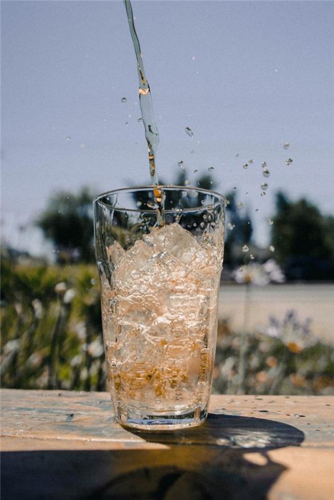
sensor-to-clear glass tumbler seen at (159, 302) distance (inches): 19.5
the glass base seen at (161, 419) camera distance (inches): 19.5
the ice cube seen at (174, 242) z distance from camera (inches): 20.3
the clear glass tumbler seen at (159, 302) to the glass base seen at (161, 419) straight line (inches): 2.9
